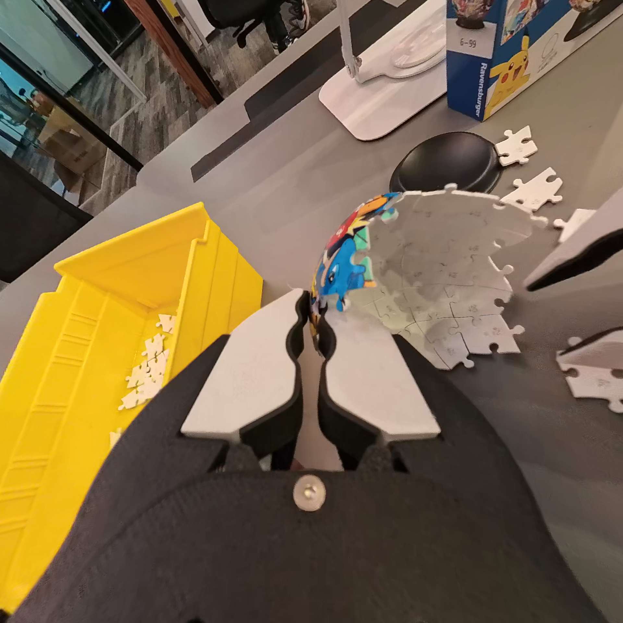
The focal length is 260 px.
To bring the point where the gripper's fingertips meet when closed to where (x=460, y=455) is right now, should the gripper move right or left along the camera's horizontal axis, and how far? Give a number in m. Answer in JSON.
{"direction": "right", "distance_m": 0.033}

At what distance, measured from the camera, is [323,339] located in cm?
10.4

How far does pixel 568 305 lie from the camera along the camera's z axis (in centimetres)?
16.5

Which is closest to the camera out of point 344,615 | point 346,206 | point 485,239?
point 344,615

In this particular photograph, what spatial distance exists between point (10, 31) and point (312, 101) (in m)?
6.407

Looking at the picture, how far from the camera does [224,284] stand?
21.3cm

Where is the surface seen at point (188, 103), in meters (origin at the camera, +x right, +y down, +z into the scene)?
(-1.157, -1.950, 2.449)

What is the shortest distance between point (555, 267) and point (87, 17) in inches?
280.59

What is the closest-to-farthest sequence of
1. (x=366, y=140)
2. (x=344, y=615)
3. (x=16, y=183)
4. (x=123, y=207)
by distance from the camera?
(x=344, y=615), (x=366, y=140), (x=123, y=207), (x=16, y=183)

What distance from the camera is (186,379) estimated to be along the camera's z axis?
0.077 metres

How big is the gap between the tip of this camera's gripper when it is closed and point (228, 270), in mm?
109

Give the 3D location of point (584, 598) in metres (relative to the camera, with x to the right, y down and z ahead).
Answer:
(0.042, 0.045, 0.041)

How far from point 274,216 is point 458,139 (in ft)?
0.642

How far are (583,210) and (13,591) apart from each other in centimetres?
52.1

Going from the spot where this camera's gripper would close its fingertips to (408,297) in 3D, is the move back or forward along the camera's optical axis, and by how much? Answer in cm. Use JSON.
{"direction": "forward", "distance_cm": 4.9}

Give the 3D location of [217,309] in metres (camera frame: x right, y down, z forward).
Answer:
(-0.072, -0.002, 0.201)

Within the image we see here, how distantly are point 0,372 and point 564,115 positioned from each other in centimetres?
86.5

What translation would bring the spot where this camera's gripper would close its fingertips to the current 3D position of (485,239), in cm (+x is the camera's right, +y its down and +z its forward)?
(10.2, -3.2, 1.1)

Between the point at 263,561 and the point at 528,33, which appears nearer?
the point at 263,561

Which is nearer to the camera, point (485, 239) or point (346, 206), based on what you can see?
point (485, 239)

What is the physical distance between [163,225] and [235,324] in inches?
3.98

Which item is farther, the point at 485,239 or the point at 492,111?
the point at 492,111

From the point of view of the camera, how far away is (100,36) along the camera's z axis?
4304mm

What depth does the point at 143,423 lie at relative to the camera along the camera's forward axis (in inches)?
2.57

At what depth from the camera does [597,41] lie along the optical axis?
0.220 m

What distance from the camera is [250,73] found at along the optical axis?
6.873 ft

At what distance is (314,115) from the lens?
0.356m
